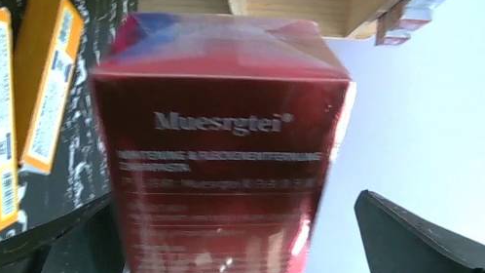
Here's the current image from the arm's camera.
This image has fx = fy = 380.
Taken left-right from the claw, the bright pink cardboard toothpaste box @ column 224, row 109 is located 4 mm left.
